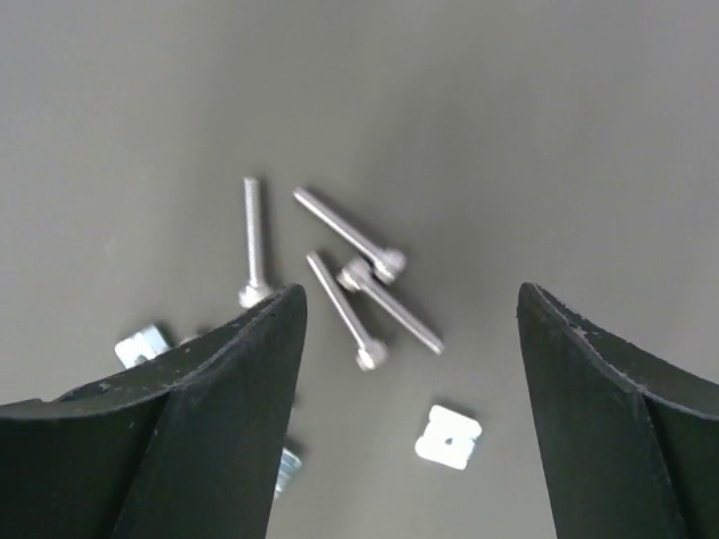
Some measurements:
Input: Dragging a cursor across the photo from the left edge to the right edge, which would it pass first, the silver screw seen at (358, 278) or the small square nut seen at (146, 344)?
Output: the small square nut
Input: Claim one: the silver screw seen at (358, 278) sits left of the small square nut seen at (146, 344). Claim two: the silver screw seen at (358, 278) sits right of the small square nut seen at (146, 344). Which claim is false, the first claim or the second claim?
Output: the first claim
